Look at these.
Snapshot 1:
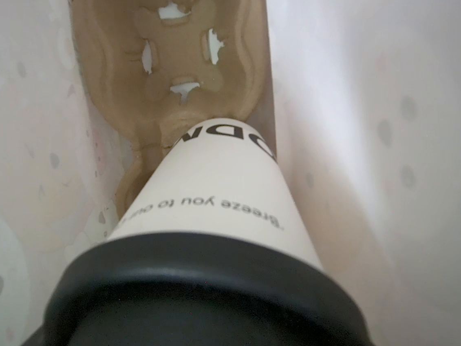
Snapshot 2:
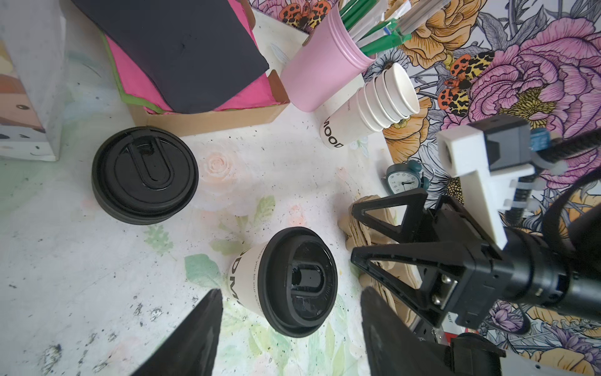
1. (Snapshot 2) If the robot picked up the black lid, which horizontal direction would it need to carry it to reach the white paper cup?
Right
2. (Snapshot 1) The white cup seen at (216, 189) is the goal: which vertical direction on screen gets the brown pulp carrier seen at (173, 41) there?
Down
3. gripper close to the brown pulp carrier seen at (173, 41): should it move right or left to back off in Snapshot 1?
Right
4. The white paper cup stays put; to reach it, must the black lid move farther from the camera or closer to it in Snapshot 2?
Farther
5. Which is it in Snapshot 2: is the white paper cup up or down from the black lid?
Up
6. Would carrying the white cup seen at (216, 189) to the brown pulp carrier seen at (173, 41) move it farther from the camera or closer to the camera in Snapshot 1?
Farther
